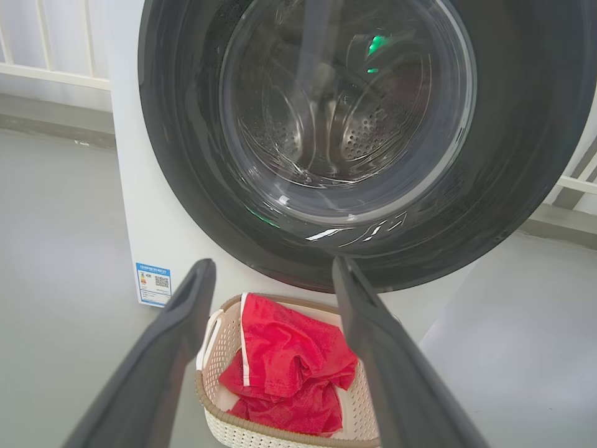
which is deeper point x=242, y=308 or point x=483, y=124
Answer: Point x=242, y=308.
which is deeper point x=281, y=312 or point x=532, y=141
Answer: Point x=281, y=312.
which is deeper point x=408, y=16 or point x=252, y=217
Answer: Point x=252, y=217.
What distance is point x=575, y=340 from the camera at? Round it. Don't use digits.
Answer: Ninety-four centimetres.
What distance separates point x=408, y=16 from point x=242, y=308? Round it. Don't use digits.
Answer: Forty-nine centimetres.
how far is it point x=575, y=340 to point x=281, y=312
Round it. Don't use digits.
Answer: One hundred centimetres.
